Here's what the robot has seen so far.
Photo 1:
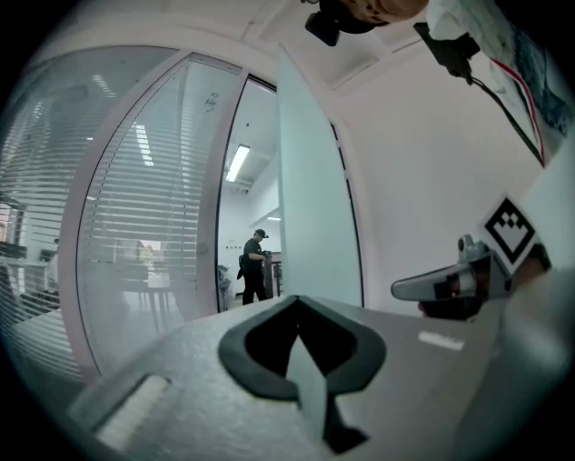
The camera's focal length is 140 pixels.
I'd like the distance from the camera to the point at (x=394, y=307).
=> Approx. 75.8 cm.
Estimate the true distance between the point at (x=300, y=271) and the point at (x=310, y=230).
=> Approx. 19.4 cm.
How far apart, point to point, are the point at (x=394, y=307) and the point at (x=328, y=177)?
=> Approx. 102.6 cm.
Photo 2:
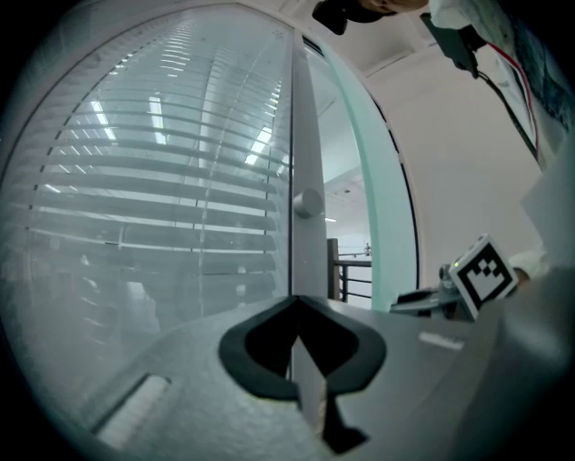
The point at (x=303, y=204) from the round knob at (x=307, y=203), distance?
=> Approx. 0.4 cm.
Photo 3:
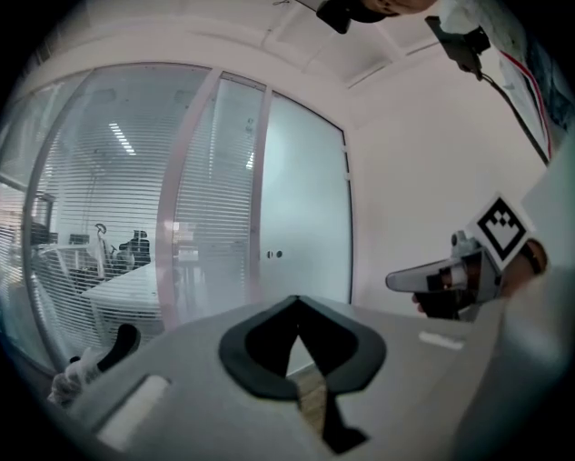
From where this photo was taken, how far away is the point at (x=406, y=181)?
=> Approx. 91.7 cm.
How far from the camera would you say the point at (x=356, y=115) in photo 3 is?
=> Approx. 130.8 cm.
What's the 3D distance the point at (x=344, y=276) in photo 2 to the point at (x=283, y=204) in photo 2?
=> Approx. 157.5 cm.
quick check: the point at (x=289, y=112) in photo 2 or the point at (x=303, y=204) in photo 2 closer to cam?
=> The point at (x=303, y=204) in photo 2.
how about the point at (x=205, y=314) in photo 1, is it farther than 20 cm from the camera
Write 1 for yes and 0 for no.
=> 1
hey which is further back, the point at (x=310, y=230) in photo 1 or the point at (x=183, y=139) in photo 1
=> The point at (x=310, y=230) in photo 1.
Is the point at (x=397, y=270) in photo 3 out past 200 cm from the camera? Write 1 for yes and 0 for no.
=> 0
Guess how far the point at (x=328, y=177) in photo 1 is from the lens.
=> Approx. 79.6 cm.
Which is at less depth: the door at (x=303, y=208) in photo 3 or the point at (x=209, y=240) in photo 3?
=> The point at (x=209, y=240) in photo 3.
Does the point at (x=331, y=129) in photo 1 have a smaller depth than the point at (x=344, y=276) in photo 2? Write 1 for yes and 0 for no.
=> 1
